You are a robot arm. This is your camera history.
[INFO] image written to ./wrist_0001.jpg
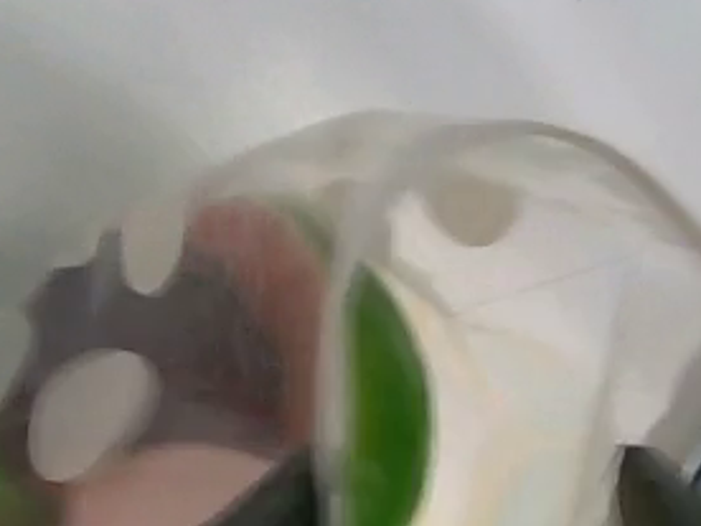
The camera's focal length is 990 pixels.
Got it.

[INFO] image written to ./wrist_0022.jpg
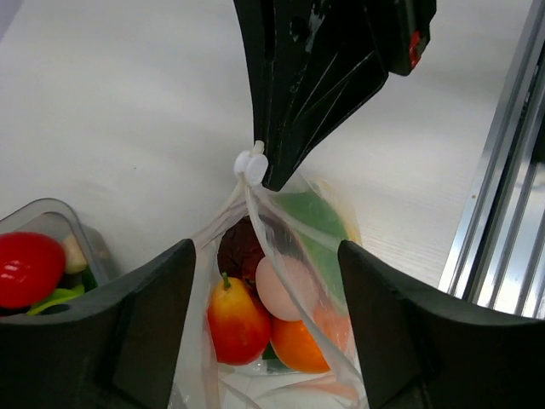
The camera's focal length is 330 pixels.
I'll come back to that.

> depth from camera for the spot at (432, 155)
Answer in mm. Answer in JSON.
{"result_mm": 405}
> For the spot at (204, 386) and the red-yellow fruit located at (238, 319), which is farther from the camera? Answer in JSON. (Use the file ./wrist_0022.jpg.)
{"result": "spot at (204, 386)"}
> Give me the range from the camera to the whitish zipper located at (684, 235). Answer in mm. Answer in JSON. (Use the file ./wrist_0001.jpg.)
{"result_mm": 459}
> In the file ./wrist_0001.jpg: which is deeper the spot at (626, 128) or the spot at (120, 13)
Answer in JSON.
{"result": "spot at (626, 128)"}
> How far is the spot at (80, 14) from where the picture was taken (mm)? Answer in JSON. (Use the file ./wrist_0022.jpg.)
{"result_mm": 489}
